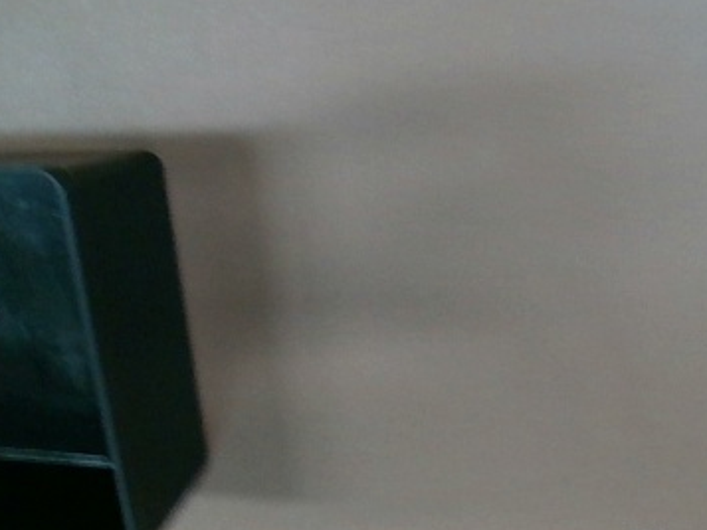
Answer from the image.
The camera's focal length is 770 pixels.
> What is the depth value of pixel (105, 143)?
It's 19.0 inches away.
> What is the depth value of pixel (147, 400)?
It's 17.7 inches away.
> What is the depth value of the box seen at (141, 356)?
It's 17.6 inches away.
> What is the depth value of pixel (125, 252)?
It's 17.0 inches away.
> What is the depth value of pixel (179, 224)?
It's 19.1 inches away.
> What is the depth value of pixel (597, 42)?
It's 14.9 inches away.
